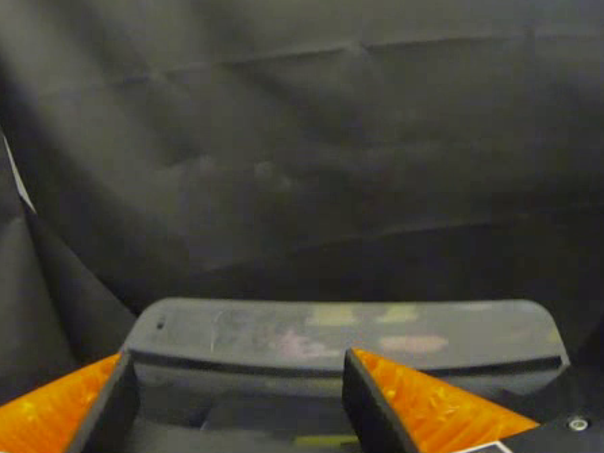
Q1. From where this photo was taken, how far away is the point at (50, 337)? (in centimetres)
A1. 63.6 cm

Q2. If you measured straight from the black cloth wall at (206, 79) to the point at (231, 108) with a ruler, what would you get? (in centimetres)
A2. 6.7 cm

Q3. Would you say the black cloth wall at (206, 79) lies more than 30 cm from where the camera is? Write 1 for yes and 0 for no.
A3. 1

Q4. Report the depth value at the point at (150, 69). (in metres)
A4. 0.593 m

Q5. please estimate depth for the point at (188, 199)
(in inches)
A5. 28.1 in

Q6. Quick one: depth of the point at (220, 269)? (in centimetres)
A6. 78.7 cm

